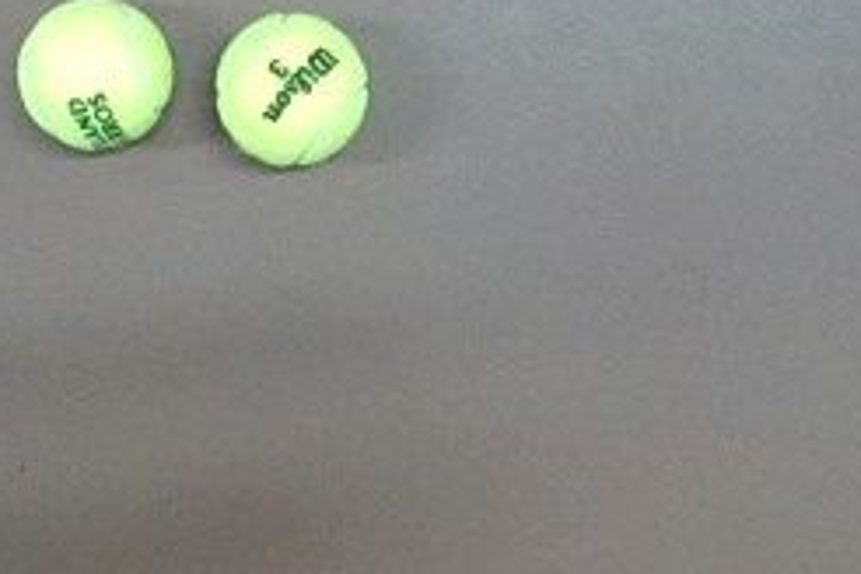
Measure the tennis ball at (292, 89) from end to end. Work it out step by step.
Actual size ≈ 6.6 cm
Edge pixels: (292, 15), (292, 166)
Size in pixels = 166 − 15 = 151 px
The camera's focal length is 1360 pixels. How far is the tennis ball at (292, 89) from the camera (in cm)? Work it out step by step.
Depth = focal length × actual size ÷ size in pixels = 1360 × 6.6 ÷ 151 = 59.4 cm
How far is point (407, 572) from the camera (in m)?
0.68
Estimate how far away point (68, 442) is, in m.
0.67
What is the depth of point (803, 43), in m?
0.63
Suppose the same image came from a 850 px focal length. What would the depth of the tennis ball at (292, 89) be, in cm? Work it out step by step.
Depth = focal length × actual size ÷ size in pixels = 850 × 6.6 ÷ 151 = 37.2 cm
